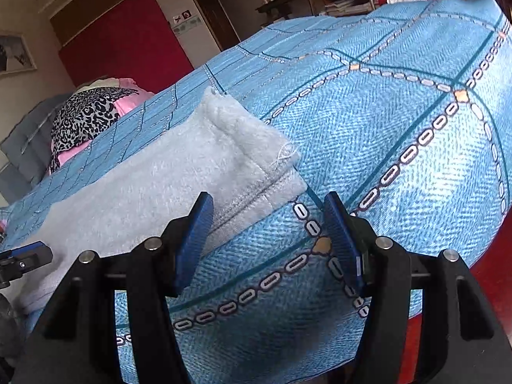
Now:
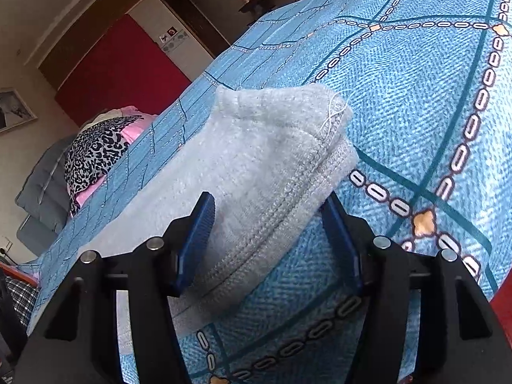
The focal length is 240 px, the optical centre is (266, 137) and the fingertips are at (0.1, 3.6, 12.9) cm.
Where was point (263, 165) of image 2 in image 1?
[223, 176]
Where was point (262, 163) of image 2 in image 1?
[223, 174]
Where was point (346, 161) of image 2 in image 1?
[286, 185]
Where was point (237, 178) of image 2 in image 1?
[199, 176]
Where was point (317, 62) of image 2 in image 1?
[292, 89]
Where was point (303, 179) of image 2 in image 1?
[248, 198]
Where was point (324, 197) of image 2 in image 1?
[260, 210]
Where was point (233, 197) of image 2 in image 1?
[192, 191]
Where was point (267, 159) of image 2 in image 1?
[227, 173]
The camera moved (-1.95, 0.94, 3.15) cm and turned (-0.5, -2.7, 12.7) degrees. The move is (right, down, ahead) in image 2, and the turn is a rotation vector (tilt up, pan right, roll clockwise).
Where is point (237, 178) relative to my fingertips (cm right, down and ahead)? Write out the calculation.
In image 1: (199, 176)
Lens distortion: too large to triangulate
Depth ≈ 14.5 cm
Right of the camera = (x - centre x) * depth / focal length = (237 - 266) * 14.5 / 240 = -1.8 cm
Down from the camera = (y - centre y) * depth / focal length = (178 - 137) * 14.5 / 240 = 2.5 cm
From the fingertips = (right, down, depth) - fingertips = (-1.8, 2.5, 14.5) - (0.1, 3.6, 12.9) = (-1.9, -1.1, 1.6) cm
Would closing now pinch that exact spot? no
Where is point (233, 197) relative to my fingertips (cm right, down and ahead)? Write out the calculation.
In image 1: (192, 191)
Lens distortion: too large to triangulate
Depth ≈ 13.6 cm
Right of the camera = (x - centre x) * depth / focal length = (233 - 266) * 13.6 / 240 = -1.9 cm
Down from the camera = (y - centre y) * depth / focal length = (197 - 137) * 13.6 / 240 = 3.4 cm
From the fingertips = (right, down, depth) - fingertips = (-1.9, 3.4, 13.6) - (0.1, 3.6, 12.9) = (-2.0, -0.2, 0.7) cm
Would closing now pinch that exact spot? maybe
